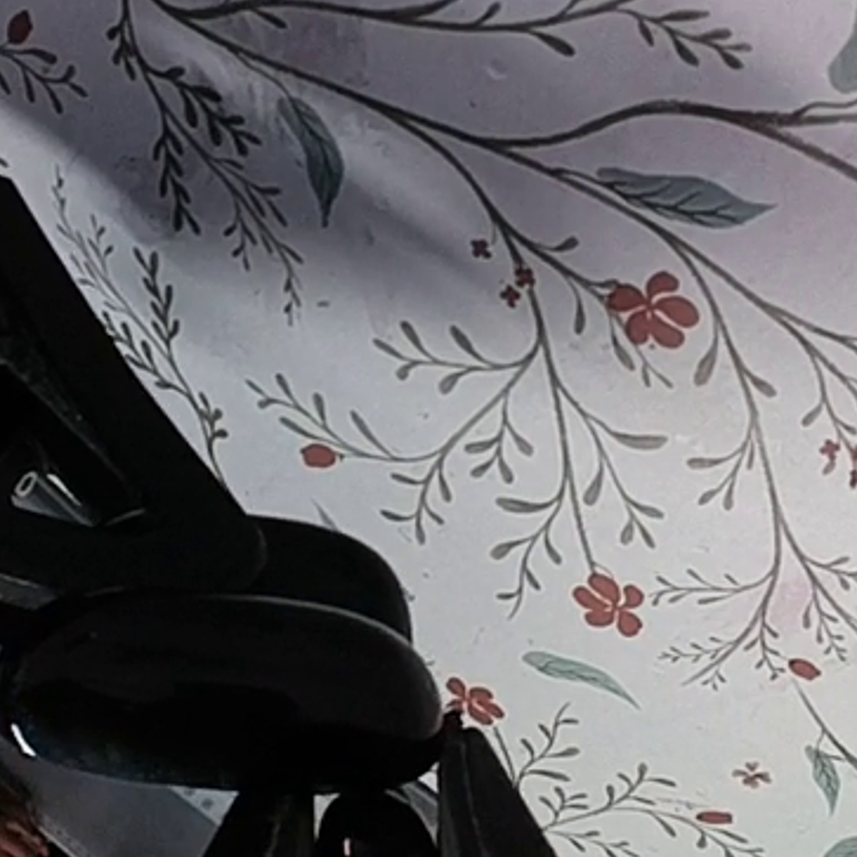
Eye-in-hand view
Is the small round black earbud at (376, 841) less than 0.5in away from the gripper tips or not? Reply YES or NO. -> NO
